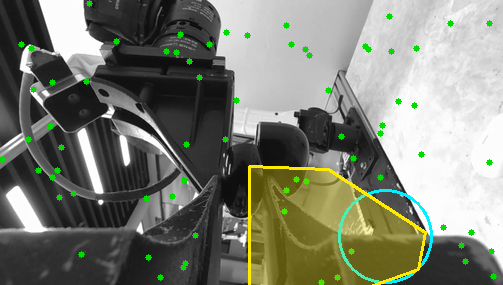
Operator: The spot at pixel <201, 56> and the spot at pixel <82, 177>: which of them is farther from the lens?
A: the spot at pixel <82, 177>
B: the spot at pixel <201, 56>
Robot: A: the spot at pixel <82, 177>
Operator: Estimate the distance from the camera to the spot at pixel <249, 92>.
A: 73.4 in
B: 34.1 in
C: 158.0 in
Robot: B: 34.1 in
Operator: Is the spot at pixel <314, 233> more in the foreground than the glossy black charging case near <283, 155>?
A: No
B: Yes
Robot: B: Yes
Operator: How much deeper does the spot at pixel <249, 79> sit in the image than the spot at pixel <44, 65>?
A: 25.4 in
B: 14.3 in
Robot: A: 25.4 in
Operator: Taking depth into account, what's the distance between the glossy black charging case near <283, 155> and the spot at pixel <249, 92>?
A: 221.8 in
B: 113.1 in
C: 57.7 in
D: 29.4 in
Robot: D: 29.4 in
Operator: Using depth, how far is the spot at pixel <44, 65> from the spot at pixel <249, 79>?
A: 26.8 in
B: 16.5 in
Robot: A: 26.8 in
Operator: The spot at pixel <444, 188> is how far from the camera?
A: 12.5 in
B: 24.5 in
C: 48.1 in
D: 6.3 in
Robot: A: 12.5 in
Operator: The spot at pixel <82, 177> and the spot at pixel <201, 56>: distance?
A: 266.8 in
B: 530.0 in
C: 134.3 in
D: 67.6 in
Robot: C: 134.3 in
